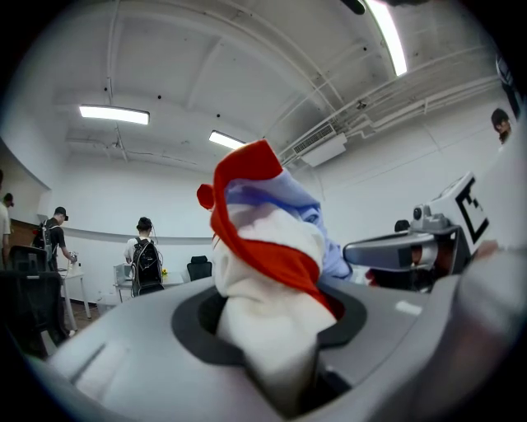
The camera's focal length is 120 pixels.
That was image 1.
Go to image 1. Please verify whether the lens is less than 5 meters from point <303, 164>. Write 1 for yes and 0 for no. 1
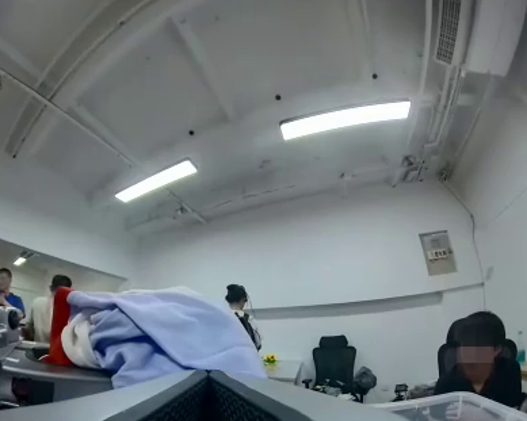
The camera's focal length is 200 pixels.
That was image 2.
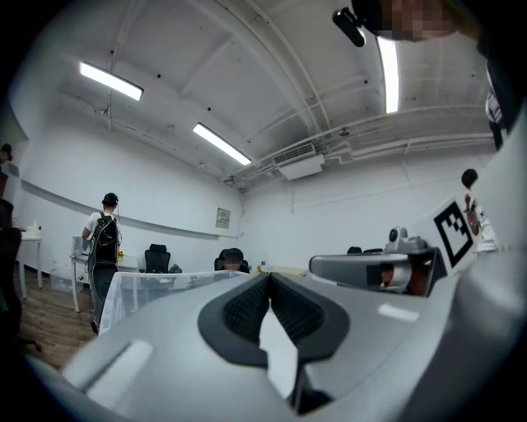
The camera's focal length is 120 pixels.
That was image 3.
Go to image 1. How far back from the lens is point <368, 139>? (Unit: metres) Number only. 1.87
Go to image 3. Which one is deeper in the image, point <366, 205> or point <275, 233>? point <275, 233>
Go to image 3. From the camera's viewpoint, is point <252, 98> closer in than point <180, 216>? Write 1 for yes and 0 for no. 1
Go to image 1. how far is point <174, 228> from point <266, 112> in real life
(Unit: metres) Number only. 2.81
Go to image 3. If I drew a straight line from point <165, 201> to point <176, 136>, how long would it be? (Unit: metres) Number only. 1.40
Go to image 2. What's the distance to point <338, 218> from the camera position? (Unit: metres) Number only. 2.87
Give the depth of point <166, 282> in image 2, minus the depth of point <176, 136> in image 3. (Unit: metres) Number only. 0.99
